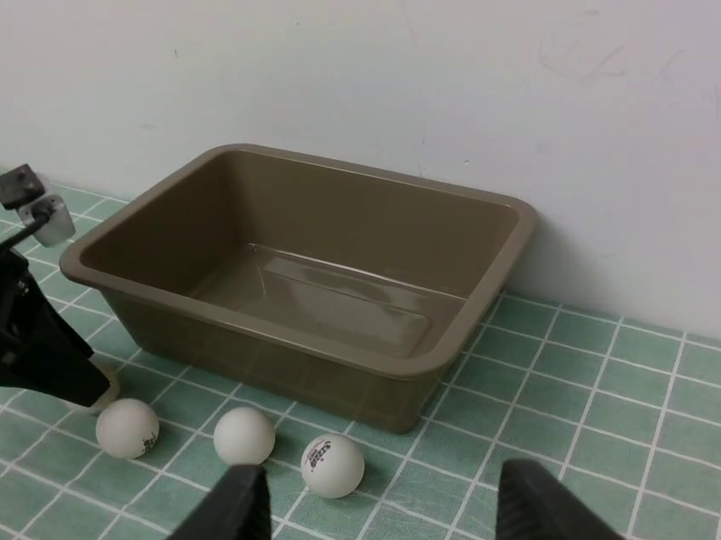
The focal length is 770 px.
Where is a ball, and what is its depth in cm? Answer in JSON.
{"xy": [330, 466], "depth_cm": 47.7}
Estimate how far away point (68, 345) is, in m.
0.498
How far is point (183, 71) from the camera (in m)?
0.687
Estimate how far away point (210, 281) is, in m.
0.692
